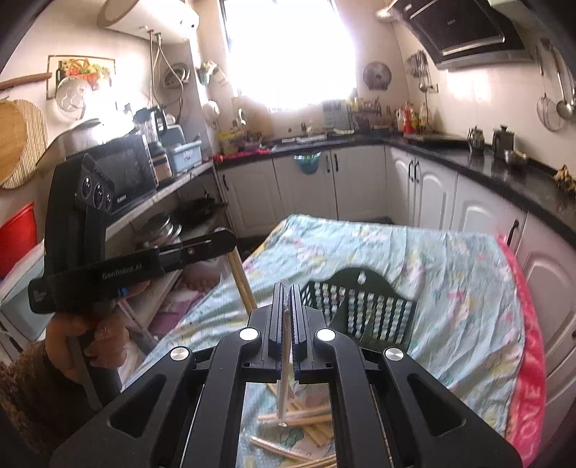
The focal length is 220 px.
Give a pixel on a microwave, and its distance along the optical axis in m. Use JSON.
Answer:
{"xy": [122, 180], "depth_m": 0.639}

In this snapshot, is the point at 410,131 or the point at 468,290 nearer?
the point at 468,290

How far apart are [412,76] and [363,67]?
47.0cm

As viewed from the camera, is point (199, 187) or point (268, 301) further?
point (199, 187)

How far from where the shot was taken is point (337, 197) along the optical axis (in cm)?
160.6

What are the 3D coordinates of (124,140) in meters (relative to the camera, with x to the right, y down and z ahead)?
(-0.617, -0.365, 0.619)

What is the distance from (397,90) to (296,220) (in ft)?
6.028

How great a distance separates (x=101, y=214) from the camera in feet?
0.465

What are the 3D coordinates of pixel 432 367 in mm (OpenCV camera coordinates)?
(239, 214, 253)

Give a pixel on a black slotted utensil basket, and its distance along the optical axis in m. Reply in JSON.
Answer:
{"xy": [364, 306], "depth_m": 0.310}

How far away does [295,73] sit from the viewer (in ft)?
5.422

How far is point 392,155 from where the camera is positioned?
4.320ft

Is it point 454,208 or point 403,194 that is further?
point 403,194

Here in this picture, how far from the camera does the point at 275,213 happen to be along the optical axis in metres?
1.685

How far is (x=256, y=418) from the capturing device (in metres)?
0.250

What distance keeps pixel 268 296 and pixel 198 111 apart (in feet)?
5.633

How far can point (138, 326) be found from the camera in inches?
24.69

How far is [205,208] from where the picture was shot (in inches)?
55.87

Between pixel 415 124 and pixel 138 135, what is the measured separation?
185.9cm
